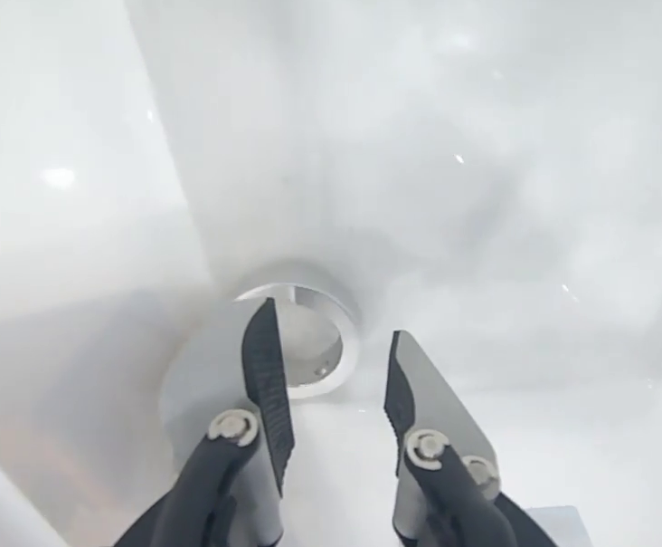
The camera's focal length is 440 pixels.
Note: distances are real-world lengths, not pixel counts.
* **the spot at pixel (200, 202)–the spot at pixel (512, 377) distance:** 13 cm.
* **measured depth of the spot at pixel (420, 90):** 13 cm.
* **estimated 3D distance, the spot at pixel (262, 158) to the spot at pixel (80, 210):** 6 cm.
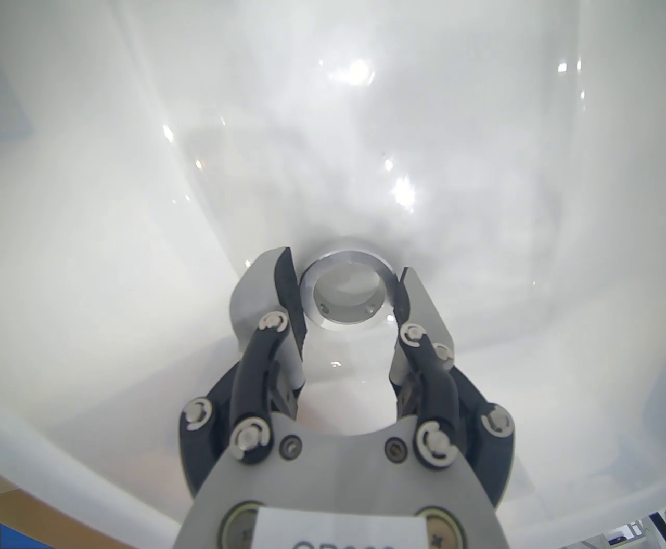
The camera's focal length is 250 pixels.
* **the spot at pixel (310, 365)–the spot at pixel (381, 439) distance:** 11 cm.
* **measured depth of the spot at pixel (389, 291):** 13 cm.
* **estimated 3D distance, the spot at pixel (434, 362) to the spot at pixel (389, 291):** 6 cm.
